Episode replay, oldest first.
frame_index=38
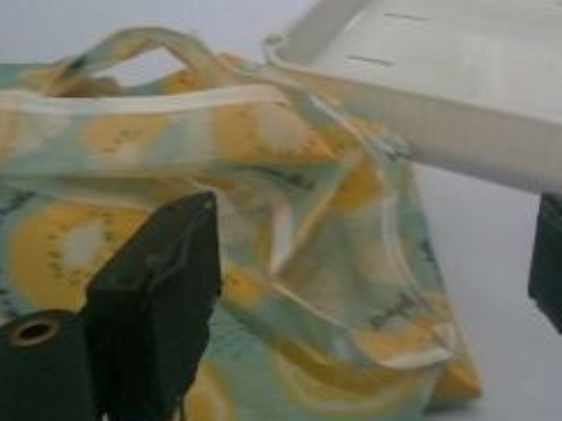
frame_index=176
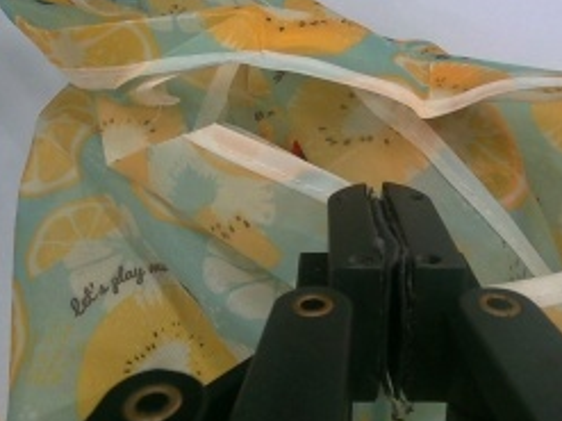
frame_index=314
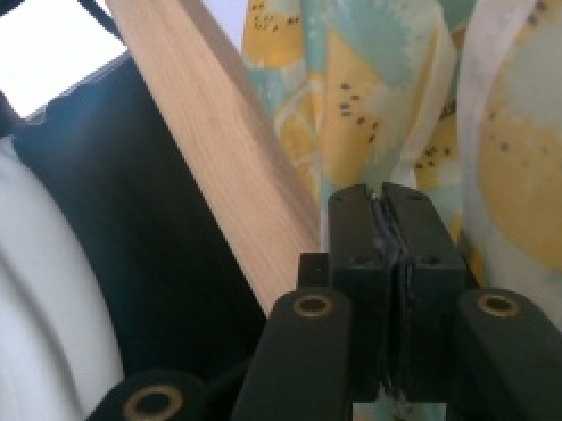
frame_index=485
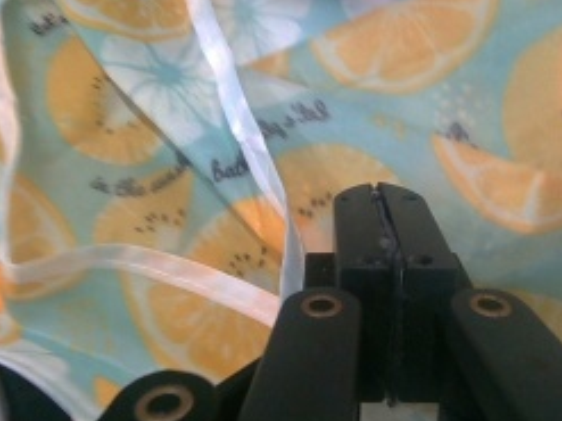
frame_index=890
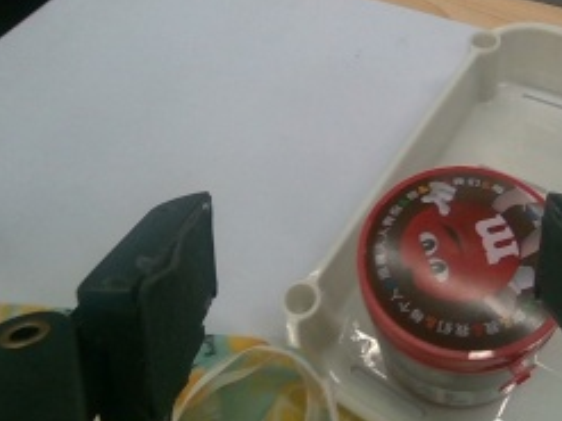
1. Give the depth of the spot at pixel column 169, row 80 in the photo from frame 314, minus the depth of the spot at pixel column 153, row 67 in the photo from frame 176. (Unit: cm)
5.6cm
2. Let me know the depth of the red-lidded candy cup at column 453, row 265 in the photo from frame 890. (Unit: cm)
14.0cm
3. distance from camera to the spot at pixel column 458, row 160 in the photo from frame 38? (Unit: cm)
25.9cm
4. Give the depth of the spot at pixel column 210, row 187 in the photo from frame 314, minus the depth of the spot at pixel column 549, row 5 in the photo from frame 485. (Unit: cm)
6.5cm
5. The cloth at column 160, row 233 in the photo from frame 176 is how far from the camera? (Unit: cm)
14.6cm
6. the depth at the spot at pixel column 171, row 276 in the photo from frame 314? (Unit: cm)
27.8cm
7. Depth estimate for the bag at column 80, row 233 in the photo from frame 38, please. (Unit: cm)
17.2cm
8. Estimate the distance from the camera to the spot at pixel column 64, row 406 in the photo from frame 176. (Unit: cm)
12.1cm
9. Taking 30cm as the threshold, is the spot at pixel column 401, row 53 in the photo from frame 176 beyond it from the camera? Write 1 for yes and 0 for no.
0
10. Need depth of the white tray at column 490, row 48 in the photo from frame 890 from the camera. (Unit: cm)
23.7cm
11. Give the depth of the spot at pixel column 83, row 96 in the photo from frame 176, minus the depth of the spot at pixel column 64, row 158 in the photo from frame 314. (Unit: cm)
-12.9cm
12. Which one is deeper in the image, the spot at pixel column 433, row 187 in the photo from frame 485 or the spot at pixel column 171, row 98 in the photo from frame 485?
the spot at pixel column 171, row 98 in the photo from frame 485
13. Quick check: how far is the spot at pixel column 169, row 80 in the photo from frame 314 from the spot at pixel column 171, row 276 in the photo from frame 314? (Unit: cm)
12.3cm
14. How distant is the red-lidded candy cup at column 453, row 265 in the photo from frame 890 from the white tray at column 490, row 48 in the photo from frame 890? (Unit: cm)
14.8cm
